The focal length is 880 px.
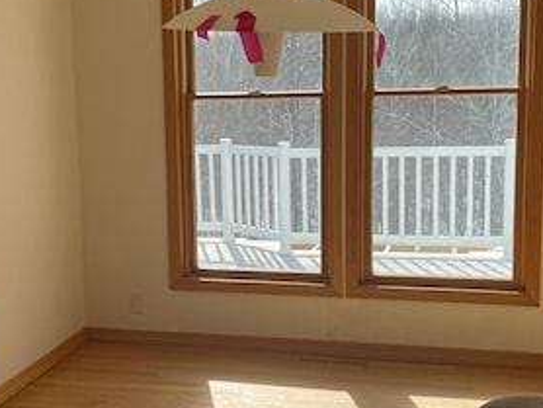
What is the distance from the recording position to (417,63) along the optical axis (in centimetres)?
478

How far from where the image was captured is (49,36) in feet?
15.8

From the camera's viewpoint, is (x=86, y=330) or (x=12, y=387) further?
(x=86, y=330)

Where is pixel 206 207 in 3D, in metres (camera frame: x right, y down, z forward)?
(-0.39, 0.02, 5.20)

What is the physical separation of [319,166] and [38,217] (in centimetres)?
159

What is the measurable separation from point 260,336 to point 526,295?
1.48 m

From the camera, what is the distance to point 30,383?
15.0 feet

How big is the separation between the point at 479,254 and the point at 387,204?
569mm

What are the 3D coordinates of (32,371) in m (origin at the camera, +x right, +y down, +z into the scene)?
(-1.29, 0.91, 4.61)

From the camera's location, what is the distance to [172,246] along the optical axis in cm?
513

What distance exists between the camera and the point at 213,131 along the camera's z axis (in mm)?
5105

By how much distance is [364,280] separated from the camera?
5.00 m

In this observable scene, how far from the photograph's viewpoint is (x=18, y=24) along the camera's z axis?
4477 millimetres

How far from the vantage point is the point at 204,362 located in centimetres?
493

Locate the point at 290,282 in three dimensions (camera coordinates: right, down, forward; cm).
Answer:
(10, 45, 508)

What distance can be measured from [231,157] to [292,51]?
70 cm

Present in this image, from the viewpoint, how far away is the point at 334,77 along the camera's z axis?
4826mm

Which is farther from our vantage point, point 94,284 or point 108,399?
point 94,284

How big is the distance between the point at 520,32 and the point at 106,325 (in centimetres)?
288

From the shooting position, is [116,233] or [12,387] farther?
[116,233]

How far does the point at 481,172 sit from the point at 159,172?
1799mm
